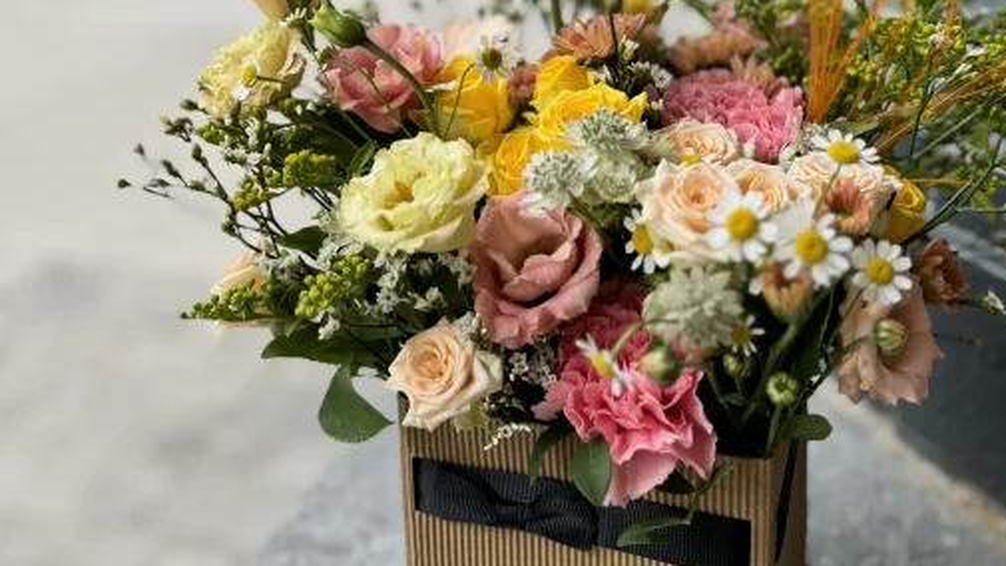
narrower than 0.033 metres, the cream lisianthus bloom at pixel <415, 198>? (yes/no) No.
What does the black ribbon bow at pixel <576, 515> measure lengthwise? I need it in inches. 4.6 inches.
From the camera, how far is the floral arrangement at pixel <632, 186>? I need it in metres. 0.639 metres.
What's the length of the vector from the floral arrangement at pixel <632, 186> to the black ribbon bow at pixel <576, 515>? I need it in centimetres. 12.3 centimetres.
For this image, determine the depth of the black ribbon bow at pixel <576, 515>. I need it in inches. 27.0 inches.
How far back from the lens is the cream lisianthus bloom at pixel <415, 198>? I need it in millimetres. 632 millimetres.
